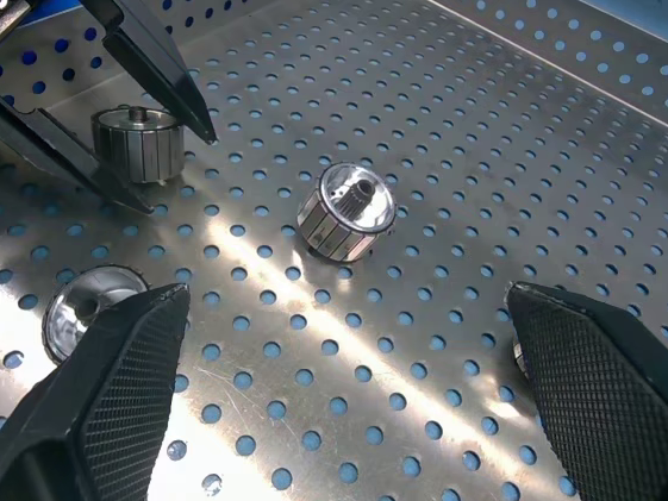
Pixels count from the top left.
Measured across, the shiny silver ribbed roller at (349, 210) comes to 4.5 centimetres.
The shiny silver ribbed roller at (349, 210) is at a depth of 20.8 centimetres.
